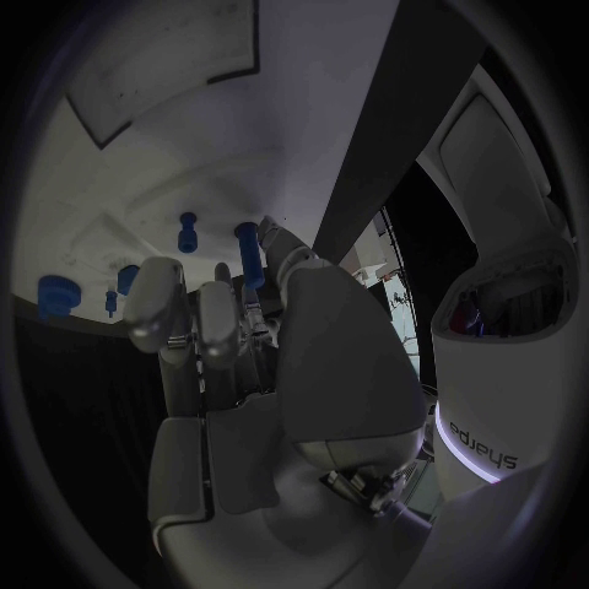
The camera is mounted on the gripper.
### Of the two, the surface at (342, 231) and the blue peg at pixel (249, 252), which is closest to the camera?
The blue peg at pixel (249, 252)

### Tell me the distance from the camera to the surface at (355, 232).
~0.245 meters

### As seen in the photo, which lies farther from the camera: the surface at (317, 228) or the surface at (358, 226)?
The surface at (358, 226)

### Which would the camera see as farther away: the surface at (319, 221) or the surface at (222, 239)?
The surface at (319, 221)

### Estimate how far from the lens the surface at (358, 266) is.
~1.584 meters

